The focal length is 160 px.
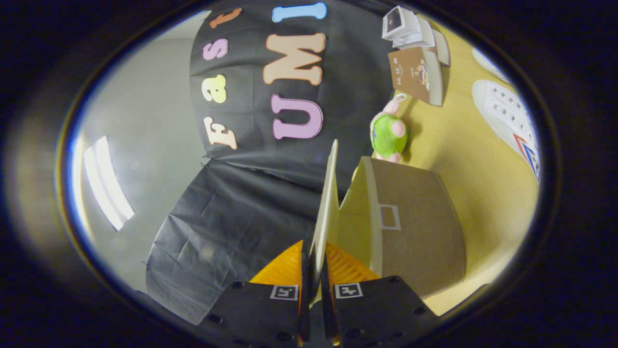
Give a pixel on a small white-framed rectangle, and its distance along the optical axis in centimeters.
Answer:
[388, 216], 17.0 centimeters

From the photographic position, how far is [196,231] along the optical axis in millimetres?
847

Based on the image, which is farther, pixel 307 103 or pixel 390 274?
pixel 307 103

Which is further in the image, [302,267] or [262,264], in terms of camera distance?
[262,264]

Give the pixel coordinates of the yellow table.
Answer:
[463, 159]

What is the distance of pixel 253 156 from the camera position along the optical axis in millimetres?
1172

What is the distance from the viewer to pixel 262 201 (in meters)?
1.05

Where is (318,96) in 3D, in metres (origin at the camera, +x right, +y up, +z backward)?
(0.031, 0.510, -0.733)

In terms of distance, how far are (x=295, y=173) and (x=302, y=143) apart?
0.29 m

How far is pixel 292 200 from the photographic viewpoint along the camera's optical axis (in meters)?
1.06

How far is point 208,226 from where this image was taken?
0.89 metres

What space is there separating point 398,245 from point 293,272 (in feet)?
0.39

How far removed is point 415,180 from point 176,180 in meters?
1.83

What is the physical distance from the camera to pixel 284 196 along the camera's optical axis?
1077mm

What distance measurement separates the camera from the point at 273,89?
739 mm

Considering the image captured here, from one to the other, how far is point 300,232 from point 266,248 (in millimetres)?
239

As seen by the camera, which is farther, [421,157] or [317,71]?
[317,71]

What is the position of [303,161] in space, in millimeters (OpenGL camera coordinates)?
(-64, 149, -1103)

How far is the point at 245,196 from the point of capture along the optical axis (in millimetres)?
1068
